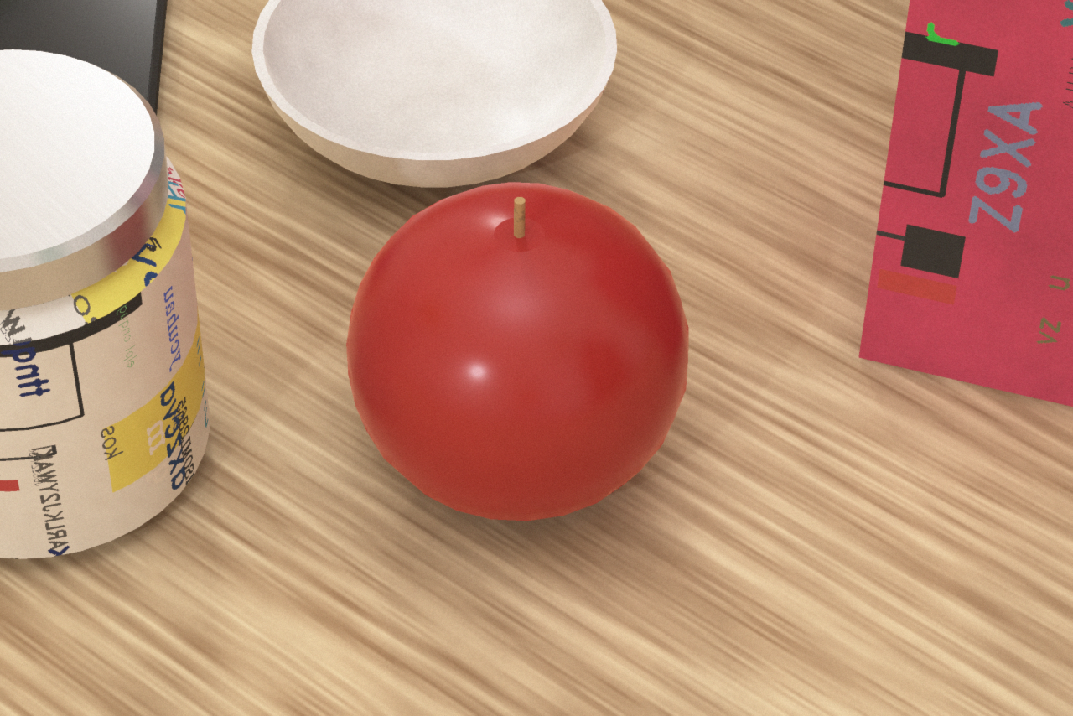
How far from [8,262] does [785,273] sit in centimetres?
22.6

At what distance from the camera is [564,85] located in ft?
2.369

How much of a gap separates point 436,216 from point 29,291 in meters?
0.098

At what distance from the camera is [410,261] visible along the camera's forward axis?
23.10 inches

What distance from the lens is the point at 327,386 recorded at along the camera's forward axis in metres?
0.653

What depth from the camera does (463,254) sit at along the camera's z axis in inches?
22.89

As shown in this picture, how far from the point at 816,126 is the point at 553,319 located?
18.1cm

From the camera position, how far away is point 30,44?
28.96 inches

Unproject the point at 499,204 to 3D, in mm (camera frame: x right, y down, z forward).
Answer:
(-9, -35, 593)

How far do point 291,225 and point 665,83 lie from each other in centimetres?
12.0

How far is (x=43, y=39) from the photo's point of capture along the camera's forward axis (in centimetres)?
73.7

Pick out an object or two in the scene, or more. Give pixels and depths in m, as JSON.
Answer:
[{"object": "bowl", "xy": [434, 81], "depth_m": 0.733}]

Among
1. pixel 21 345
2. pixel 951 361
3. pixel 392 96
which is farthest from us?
pixel 392 96

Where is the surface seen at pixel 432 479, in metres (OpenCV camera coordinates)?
(-0.024, 0.028, 0.592)

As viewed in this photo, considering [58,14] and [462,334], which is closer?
[462,334]

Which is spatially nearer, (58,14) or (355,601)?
(355,601)

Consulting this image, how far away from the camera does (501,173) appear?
0.686 metres

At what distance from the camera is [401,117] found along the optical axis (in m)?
0.722
